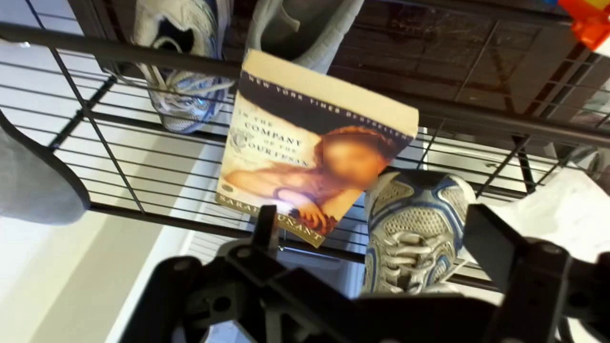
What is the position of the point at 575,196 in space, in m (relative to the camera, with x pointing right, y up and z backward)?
(0.246, -0.021, -0.321)

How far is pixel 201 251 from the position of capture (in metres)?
1.54

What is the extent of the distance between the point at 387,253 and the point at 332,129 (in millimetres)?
150

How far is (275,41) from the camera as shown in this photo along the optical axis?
388 millimetres

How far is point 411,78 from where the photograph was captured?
2.012ft

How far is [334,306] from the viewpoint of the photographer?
0.08 m

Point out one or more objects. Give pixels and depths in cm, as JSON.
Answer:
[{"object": "book", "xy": [295, 157], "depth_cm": 29.4}]

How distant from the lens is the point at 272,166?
309mm

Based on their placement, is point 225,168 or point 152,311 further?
point 225,168

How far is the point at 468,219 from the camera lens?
0.515ft

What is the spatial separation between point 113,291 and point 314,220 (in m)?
0.99

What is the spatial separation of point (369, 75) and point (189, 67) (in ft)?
1.38

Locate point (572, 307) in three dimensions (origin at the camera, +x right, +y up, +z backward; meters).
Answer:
(0.086, -0.044, -0.114)

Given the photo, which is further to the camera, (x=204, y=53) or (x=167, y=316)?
(x=204, y=53)

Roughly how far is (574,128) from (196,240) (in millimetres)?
1476

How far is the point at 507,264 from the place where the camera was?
0.13 m

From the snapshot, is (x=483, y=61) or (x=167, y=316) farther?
(x=483, y=61)

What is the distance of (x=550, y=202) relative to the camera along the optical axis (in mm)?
329
